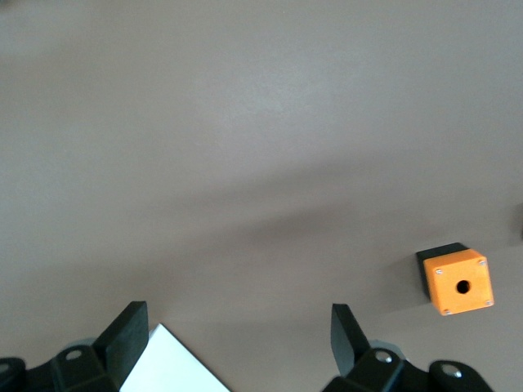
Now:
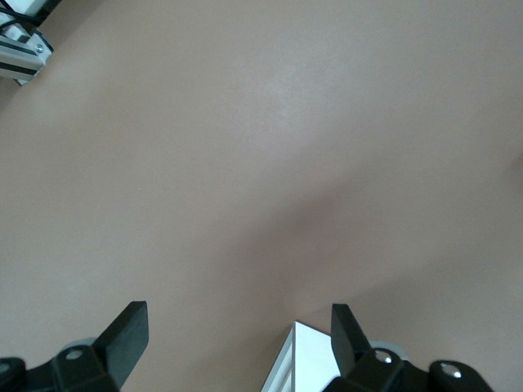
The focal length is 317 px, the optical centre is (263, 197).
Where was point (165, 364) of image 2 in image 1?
[24, 316]
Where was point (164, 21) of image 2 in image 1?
[147, 13]
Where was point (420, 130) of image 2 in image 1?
[326, 208]
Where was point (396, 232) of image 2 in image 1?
[274, 282]
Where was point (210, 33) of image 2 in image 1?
[184, 44]
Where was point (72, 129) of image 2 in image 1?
[18, 65]
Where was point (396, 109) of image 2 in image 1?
[314, 182]
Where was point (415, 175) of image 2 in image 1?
[307, 243]
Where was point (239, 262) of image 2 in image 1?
[130, 252]
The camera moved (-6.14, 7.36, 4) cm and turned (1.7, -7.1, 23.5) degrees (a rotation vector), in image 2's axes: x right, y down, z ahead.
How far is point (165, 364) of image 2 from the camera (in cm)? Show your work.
In image 1: (24, 316)
Lens distortion: small
Without the rotation = (24, 316) rotated by (-1.7, 7.1, -23.5) degrees = (140, 391)
Parallax in y = 391 - 364 = 27 px
Pixels from centre = 391 - 197 = 194 px
Depth = (focal length * move down - pixels from centre * move ahead) / parallax = (317 * 7.36 - 194 * 4) / 27 = (2333.12 - 776) / 27 = 1557.12 / 27 = 57.7 cm
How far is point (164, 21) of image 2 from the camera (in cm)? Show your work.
In image 1: (147, 13)
Lens distortion: small
Without the rotation = (147, 13) rotated by (-1.7, 7.1, -23.5) degrees = (133, 83)
Parallax in y = 83 - 21 = 62 px
Pixels from centre = 83 - 197 = -114 px
Depth = (focal length * move down - pixels from centre * move ahead) / parallax = (317 * 7.36 - (-114) * 4) / 62 = (2333.12 - (-456)) / 62 = 2789.12 / 62 = 45.0 cm
